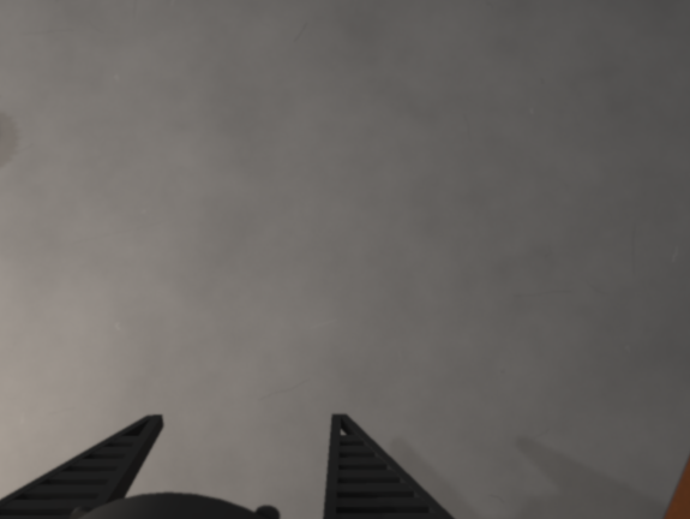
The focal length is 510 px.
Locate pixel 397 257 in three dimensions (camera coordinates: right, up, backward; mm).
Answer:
(29, 1, -280)

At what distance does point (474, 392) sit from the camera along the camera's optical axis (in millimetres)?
265

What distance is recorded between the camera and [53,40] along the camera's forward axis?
0.311 m

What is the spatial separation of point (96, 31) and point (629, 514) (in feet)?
1.303

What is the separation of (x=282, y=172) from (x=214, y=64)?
7.9cm

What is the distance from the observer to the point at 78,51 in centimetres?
31.0

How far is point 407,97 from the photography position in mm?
298

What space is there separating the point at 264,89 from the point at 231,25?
46 mm

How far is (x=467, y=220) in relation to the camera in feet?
0.928

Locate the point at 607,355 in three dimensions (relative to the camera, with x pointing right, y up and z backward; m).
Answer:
(0.139, -0.051, -0.266)

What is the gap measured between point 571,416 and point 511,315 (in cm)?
6.0

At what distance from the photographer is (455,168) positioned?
28.9 centimetres

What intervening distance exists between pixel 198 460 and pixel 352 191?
164 millimetres

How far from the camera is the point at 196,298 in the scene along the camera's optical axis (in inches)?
10.99

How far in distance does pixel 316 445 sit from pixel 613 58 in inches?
10.91

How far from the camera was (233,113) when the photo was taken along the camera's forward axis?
0.299m

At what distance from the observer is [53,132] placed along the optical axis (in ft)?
0.984

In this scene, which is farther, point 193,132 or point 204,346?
point 193,132

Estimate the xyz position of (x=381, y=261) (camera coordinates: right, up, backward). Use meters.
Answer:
(0.020, -0.001, -0.280)
